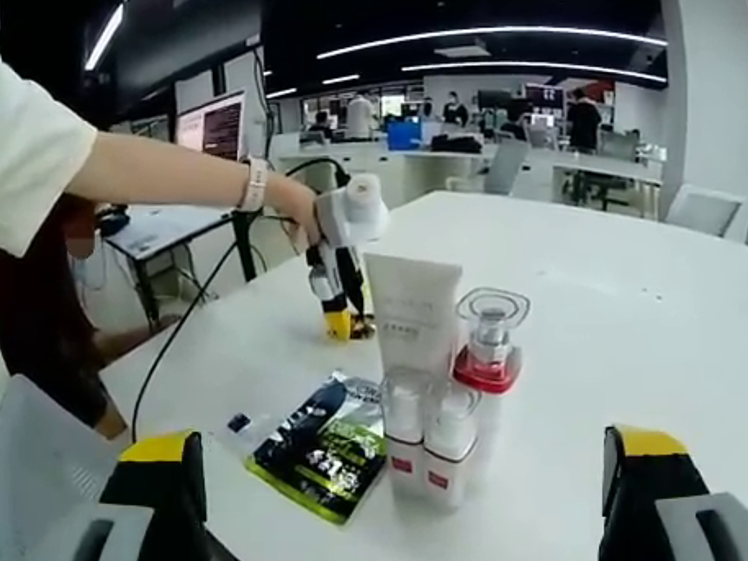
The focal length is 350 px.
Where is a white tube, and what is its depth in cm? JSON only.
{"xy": [413, 290], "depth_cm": 20.1}
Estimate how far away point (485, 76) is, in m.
4.612
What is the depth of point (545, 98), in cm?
400.2
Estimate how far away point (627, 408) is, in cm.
29.4
